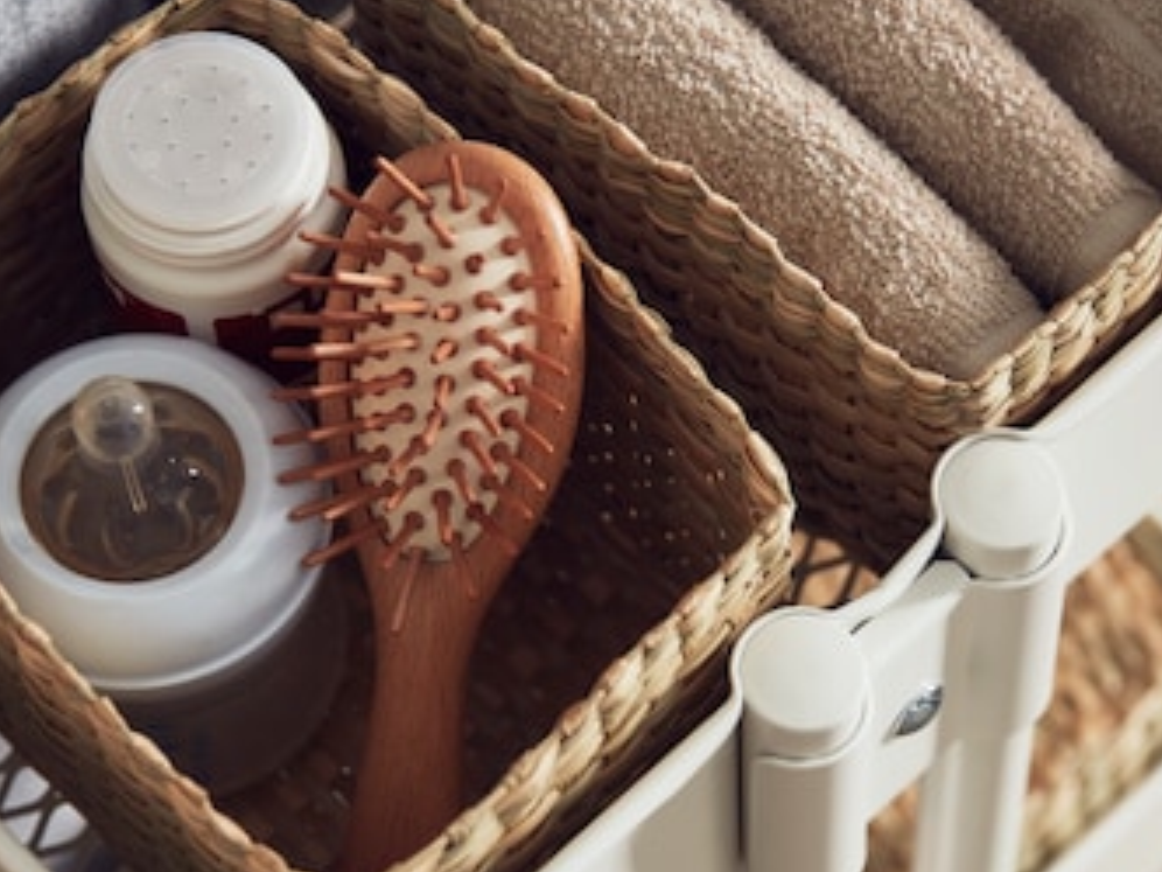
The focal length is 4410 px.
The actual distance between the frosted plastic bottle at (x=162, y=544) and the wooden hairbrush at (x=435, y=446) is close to 6.4cm.
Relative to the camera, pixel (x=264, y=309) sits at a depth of 88.1cm.
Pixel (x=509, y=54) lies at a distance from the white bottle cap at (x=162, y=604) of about 12.8cm.
